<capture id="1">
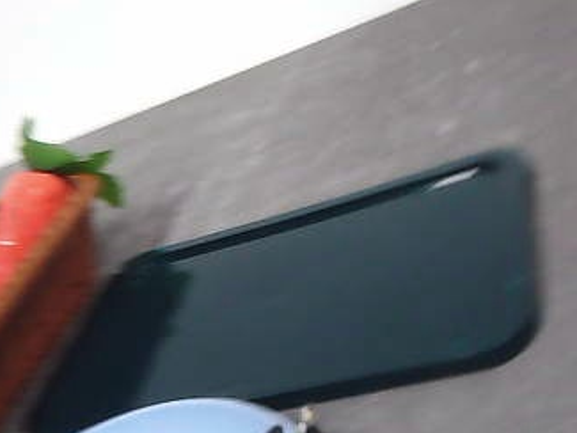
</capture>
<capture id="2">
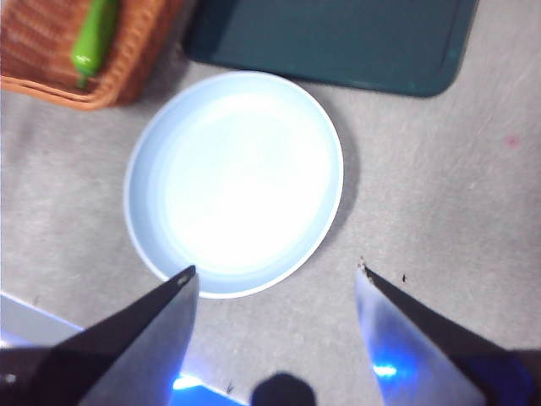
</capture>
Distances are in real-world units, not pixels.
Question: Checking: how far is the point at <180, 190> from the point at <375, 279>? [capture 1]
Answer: About 10.1 in.

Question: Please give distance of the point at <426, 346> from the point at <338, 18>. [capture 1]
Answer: About 18.9 in.

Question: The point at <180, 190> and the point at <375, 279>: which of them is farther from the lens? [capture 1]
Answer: The point at <180, 190>.

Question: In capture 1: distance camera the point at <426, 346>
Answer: About 12.8 in.

